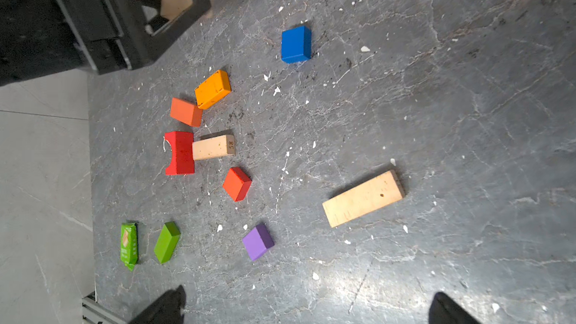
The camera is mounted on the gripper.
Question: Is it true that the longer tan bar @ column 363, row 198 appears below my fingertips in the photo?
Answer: No.

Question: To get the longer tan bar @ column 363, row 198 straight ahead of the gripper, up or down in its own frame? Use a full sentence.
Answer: To aim directly at the longer tan bar @ column 363, row 198, the end effector must shift, in its own frame, down.

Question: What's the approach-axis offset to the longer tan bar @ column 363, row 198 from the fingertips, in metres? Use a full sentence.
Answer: Along the tool axis, the longer tan bar @ column 363, row 198 sits beyond the tool tip by 0.128m.

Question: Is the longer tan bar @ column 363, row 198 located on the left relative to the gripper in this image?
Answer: no

